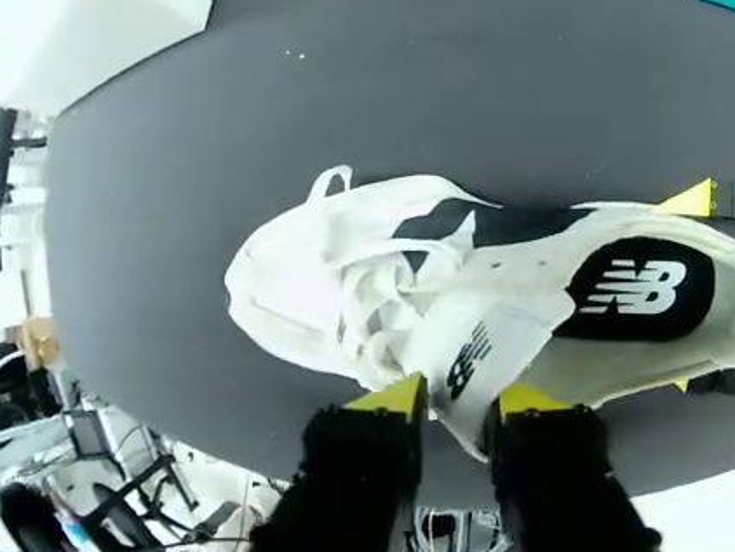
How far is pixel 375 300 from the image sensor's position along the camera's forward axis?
17.3 centimetres

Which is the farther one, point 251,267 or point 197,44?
point 197,44

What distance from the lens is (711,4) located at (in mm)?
119

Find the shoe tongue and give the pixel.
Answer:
[471,359]

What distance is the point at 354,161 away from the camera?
0.227 metres

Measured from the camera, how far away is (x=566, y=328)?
164 mm

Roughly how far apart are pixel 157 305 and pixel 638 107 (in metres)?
0.419

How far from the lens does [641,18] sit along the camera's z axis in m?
0.147

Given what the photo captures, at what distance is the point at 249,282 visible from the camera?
19.8 centimetres

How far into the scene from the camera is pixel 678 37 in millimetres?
140

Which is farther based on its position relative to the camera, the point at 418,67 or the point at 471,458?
the point at 471,458

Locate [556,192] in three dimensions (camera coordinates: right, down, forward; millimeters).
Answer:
(109, -49, 190)

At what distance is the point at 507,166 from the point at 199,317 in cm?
26.7

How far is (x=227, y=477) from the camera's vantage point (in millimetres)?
1411

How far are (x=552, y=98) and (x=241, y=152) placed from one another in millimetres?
220

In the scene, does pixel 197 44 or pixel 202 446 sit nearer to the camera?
pixel 197 44

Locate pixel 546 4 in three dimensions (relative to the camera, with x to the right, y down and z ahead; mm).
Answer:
(107, -179, 170)

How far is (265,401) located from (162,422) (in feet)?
0.586
